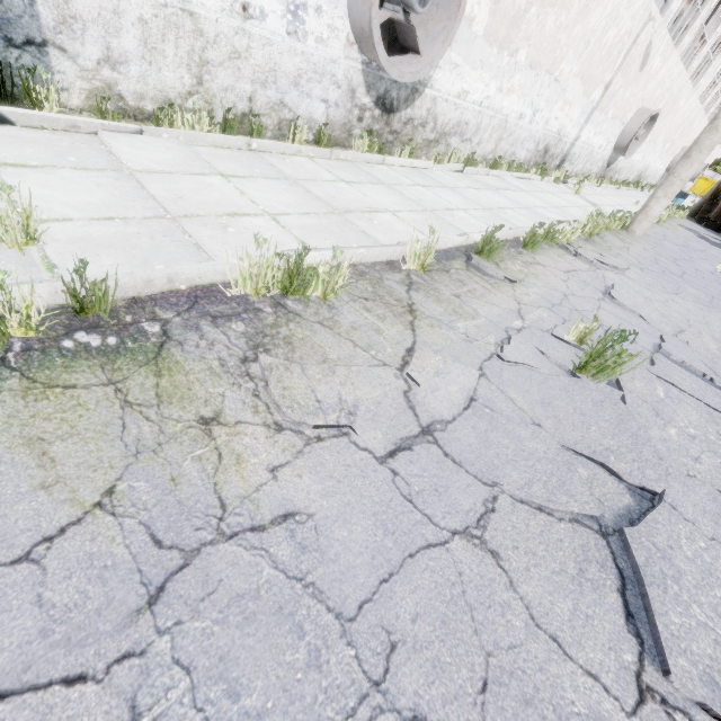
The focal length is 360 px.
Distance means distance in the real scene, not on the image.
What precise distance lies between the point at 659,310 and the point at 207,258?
6.39 meters

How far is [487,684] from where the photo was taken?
4.42 ft

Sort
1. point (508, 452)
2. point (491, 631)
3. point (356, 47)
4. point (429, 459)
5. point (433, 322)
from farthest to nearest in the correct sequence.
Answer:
point (356, 47) > point (433, 322) > point (508, 452) > point (429, 459) > point (491, 631)

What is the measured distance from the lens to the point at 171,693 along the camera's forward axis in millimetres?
1094

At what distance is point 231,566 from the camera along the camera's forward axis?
138 cm

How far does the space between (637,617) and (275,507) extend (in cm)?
180

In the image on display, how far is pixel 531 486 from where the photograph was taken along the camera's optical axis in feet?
6.79

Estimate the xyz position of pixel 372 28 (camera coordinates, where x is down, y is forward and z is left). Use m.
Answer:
(-4.95, 5.38, -0.18)

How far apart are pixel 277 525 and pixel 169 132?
5044 mm

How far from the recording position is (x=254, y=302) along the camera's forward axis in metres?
2.65

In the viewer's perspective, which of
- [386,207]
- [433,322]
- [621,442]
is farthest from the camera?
[386,207]

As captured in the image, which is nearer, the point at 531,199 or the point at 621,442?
the point at 621,442

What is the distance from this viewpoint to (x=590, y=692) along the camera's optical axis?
143 cm

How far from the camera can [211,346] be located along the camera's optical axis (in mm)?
2195

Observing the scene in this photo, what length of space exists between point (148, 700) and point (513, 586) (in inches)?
57.2

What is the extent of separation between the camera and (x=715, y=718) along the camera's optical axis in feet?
4.67

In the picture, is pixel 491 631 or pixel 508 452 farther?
pixel 508 452

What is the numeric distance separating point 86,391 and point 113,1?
16.1ft

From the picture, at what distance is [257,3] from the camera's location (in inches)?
191

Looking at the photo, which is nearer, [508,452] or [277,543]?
[277,543]

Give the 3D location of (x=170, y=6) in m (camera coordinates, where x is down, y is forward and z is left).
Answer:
(-4.23, 4.30, 2.27)

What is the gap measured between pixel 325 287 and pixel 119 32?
4.27 m

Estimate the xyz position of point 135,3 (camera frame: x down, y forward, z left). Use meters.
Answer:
(-4.06, 4.11, 2.56)
